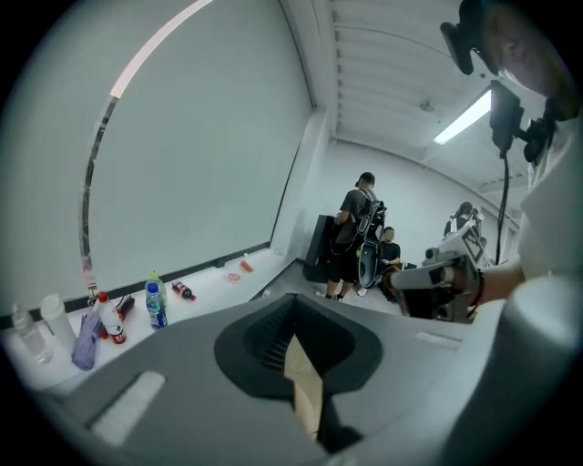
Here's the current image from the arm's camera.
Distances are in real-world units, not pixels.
Operator: Can you measure point x=274, y=158 to point x=345, y=173?
Robot: 187 centimeters.
Operator: What's the distance from my viewpoint to point x=298, y=168?
Robot: 176 centimeters.
Operator: Identify whichever of point x=395, y=206 and point x=274, y=158 lies farther from the camera.
Robot: Point x=395, y=206.
Operator: Is point x=264, y=171 nearer than 60 centimeters to the camera or not?
Robot: No.
Operator: Distance of point x=345, y=173 from camera < 200 centimeters?
Robot: No.
Operator: Report the point-to-point distance between point x=298, y=168 and point x=323, y=264.
Robot: 157 centimeters.
Operator: i need the depth for point x=323, y=264
Robot: 226 centimeters.
